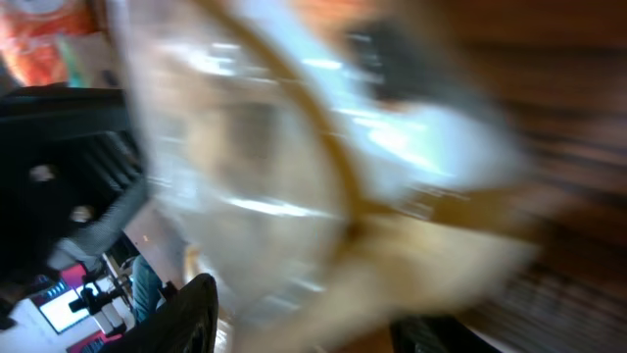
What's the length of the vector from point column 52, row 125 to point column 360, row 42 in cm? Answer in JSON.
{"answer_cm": 11.5}
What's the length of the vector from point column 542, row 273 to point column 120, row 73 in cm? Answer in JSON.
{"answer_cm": 22.4}
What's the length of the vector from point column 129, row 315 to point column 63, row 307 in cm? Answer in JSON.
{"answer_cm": 59.2}
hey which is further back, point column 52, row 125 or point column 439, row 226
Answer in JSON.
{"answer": "point column 52, row 125"}
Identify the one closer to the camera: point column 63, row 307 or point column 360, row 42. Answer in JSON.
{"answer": "point column 360, row 42"}
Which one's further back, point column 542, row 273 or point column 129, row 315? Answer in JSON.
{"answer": "point column 129, row 315"}
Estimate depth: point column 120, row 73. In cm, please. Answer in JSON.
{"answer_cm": 19.3}
